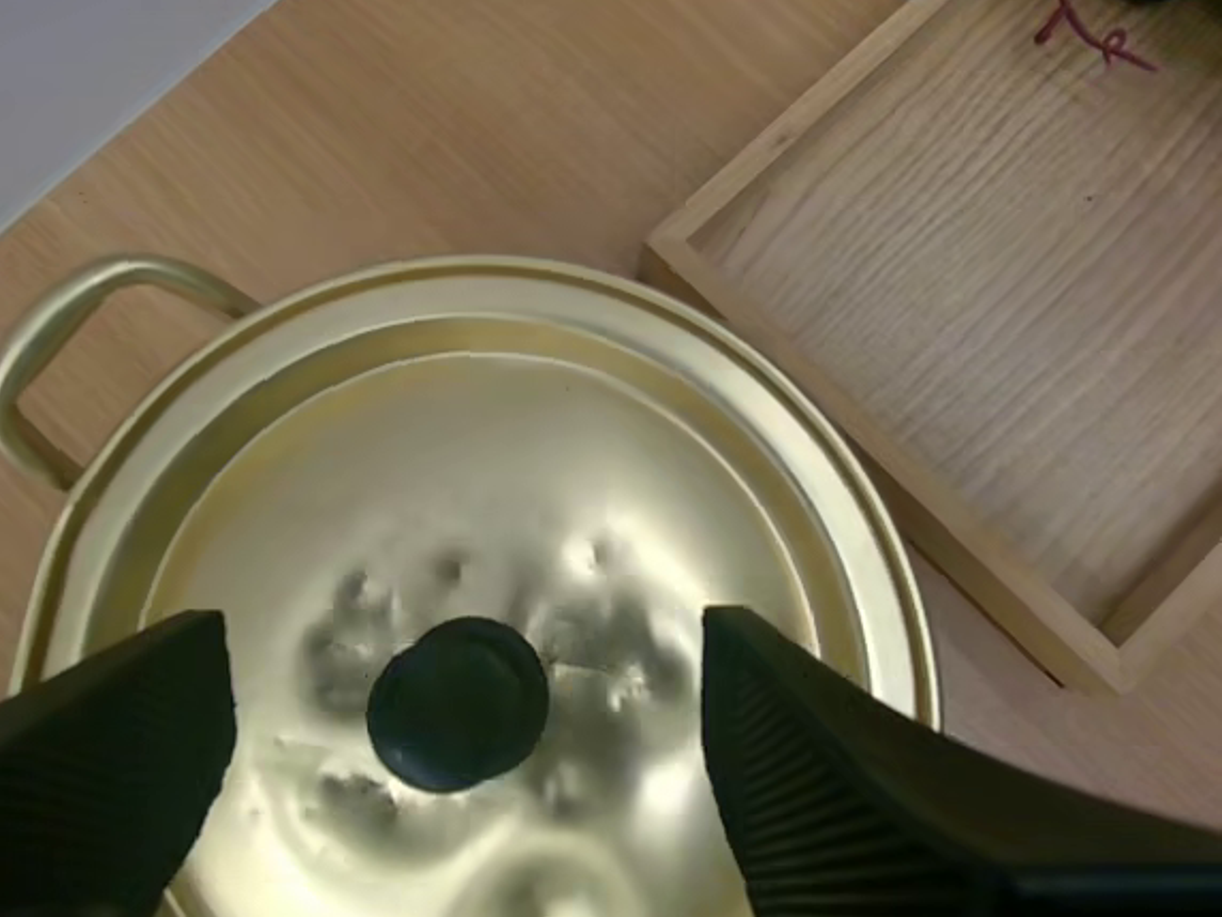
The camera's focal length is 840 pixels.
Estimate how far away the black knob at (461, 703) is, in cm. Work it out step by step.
Real size ≈ 3.0 cm
Opposite edges: (375, 747), (541, 664)
Apparent size = √((541 − 375)² + (747 − 664)²) = 186 px
Distance = focal length × real size ÷ apparent size = 840 × 3.0 ÷ 186 = 13.5 cm
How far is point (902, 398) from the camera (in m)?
0.23
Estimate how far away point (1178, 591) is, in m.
0.20
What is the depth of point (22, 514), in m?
0.24
